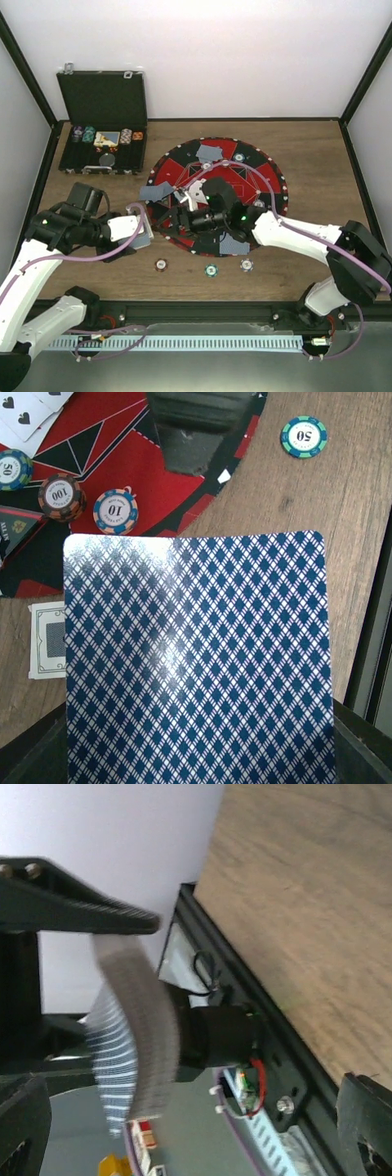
Question: How far does the deck located at x=132, y=1033 sit to either side of the jaws? Reply in plain English.
Answer: Approximately 1.9 centimeters to the left.

Question: Could you estimate how far the deck located at x=132, y=1033 is from the camera? Reply in plain English.
Answer: 11.7 centimeters.

